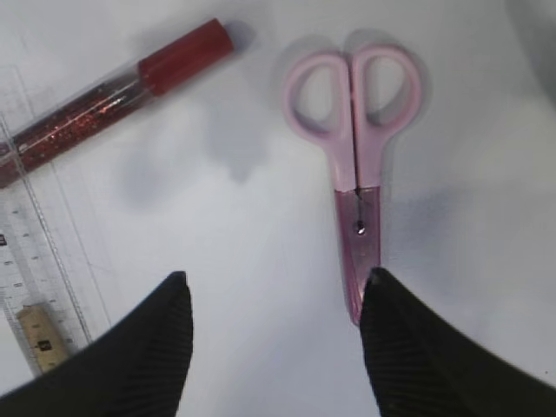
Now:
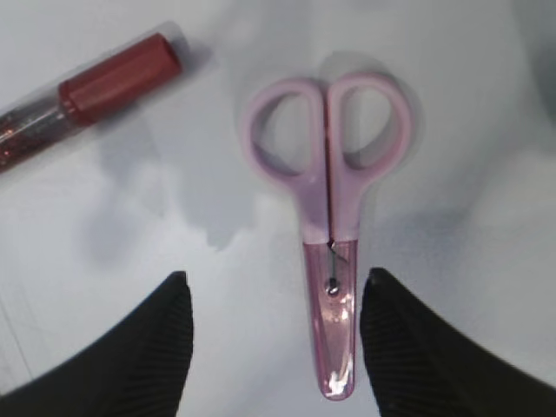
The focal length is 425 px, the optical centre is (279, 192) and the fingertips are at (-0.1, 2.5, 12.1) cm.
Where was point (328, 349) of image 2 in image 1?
[357, 282]
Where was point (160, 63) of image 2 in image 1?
[216, 43]
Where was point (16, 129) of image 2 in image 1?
[105, 99]
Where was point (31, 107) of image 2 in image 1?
[117, 81]
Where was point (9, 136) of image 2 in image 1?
[99, 104]
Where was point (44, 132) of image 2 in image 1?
[127, 101]
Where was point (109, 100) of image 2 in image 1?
[178, 73]
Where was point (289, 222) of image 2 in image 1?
[322, 173]
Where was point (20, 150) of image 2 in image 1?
[107, 116]
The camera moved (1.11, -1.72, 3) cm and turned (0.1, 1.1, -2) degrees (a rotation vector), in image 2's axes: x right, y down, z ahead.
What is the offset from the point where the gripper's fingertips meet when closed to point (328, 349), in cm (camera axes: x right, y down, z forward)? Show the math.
Same point in image 1: (357, 282)
Lens distortion: small
Corrected for the turn = (357, 282) rotated by (-0.1, -1.1, 2) degrees = (345, 285)
Disparity in y = 285 − 349 = -64 px
Pixels from centre = 285 − 192 = 93 px
Depth = (focal length × move down − pixels from centre × move ahead) ÷ disparity = (425 × (-1.72) − 93 × 3) ÷ (-64) = (-731 − 279) ÷ (-64) = -1010 ÷ (-64) = 15.8 cm
Right of the camera = (x − centre x) × depth ÷ focal length = (328 − 279) × 15.8 ÷ 425 = 1.8 cm
Down from the camera = (y − centre y) × depth ÷ focal length = (349 − 192) × 15.8 ÷ 425 = 5.8 cm
From the fingertips = (right, down, depth) − fingertips = (1.8, 5.8, 15.8) − (-0.1, 2.5, 12.1) = (1.9, 3.3, 3.7) cm
If I closed now, would that point be between the fingertips? no
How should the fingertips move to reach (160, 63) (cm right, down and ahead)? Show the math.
Same point in image 1: (216, 43)
Lens distortion: small
Corrected for the turn = (216, 43) rotated by (-0.1, -1.1, 2) degrees = (213, 41)
Disparity in x = 213 − 160 = 53 px
Pixels from centre = 213 − 279 = -66 px
Depth = (focal length × move right − pixels from centre × move ahead) ÷ disparity = (425 × 1.11 − (-66) × 3) ÷ 53 = (471.75 − (-198)) ÷ 53 = 669.75 ÷ 53 = 12.6 cm
Right of the camera = (x − centre x) × depth ÷ focal length = (160 − 279) × 12.6 ÷ 425 = -3.5 cm
Down from the camera = (y − centre y) × depth ÷ focal length = (63 − 192) × 12.6 ÷ 425 = -3.8 cm
From the fingertips = (right, down, depth) − fingertips = (-3.5, -3.8, 12.6) − (-0.1, 2.5, 12.1) = (-3.4, -6.3, 0.5) cm
If I closed now, would that point be between the fingertips? no
